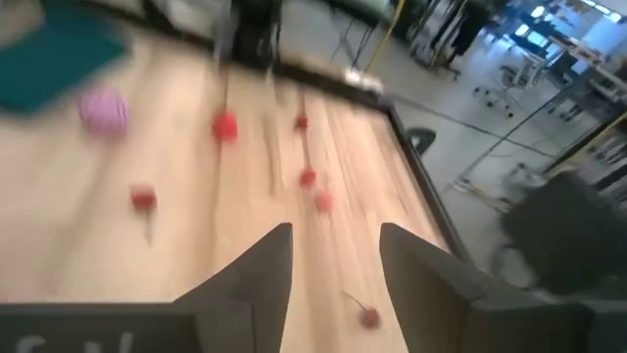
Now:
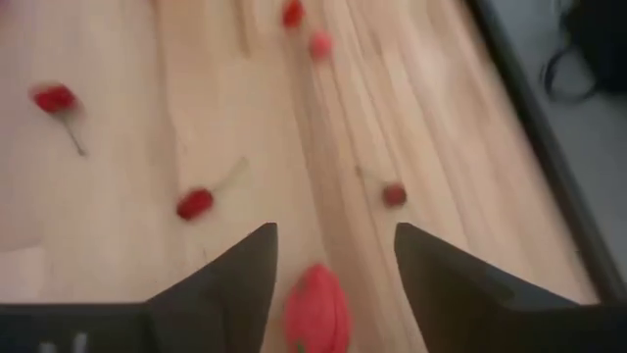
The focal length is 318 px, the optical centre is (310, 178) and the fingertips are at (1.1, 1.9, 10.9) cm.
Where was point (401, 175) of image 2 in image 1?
[375, 304]
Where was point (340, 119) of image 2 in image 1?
[333, 254]
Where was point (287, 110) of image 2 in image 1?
[296, 240]
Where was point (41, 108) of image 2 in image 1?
[134, 205]
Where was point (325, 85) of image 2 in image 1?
[325, 229]
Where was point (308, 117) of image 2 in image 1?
[310, 248]
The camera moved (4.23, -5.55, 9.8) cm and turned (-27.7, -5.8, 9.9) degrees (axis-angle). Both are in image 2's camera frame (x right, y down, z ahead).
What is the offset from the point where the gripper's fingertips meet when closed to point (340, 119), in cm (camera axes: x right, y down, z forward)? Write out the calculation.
In image 1: (333, 254)
Lens distortion: small
With the camera's turn undone = (333, 254) rotated by (27.7, 5.8, -9.9) degrees = (366, 90)
Disparity in y = 90 - 119 = -29 px
Pixels from centre = 90 - 178 = -88 px
Depth = (focal length × move down - pixels from centre × move ahead) / disparity = (318 × (-5.55) - (-88) × 9.8) / (-29) = (-1764.9 - (-862.4)) / (-29) = -902.5 / (-29) = 31.1 cm
Right of the camera = (x - centre x) × depth / focal length = (340 - 310) × 31.1 / 318 = 2.9 cm
Down from the camera = (y - centre y) × depth / focal length = (119 - 178) × 31.1 / 318 = -5.8 cm
From the fingertips = (right, down, depth) - fingertips = (2.9, -5.8, 31.1) - (1.1, 1.9, 10.9) = (1.8, -7.7, 20.2) cm
Would closing now pinch that exact spot? no
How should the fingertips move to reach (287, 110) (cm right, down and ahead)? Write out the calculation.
In image 1: (296, 240)
Lens distortion: small
With the camera's turn undone = (296, 240) rotated by (27.7, 5.8, -9.9) degrees = (326, 82)
Disparity in x = 326 - 287 = 39 px
Pixels from centre = 326 - 310 = 16 px
Depth = (focal length × move right - pixels from centre × move ahead) / disparity = (318 × 4.23 - 16 × 9.8) / 39 = (1345.14 - 156.8) / 39 = 1188.34 / 39 = 30.5 cm
Right of the camera = (x - centre x) × depth / focal length = (287 - 310) × 30.5 / 318 = -2.2 cm
Down from the camera = (y - centre y) × depth / focal length = (110 - 178) × 30.5 / 318 = -6.5 cm
From the fingertips = (right, down, depth) - fingertips = (-2.2, -6.5, 30.5) - (1.1, 1.9, 10.9) = (-3.3, -8.4, 19.6) cm
Would closing now pinch that exact spot? no
